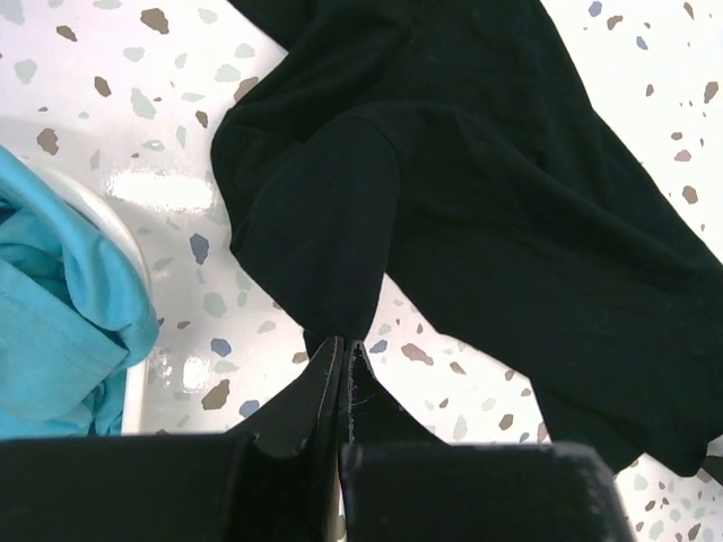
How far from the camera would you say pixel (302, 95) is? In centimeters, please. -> Roughly 29.2 centimeters
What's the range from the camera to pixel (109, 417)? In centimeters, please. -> Roughly 24.9 centimeters
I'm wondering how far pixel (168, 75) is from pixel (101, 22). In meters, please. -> Roughly 0.051 meters
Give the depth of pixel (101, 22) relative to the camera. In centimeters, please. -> Roughly 29.0 centimeters
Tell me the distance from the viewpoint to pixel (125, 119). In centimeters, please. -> Roughly 29.7 centimeters
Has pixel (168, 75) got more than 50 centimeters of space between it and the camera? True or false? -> False
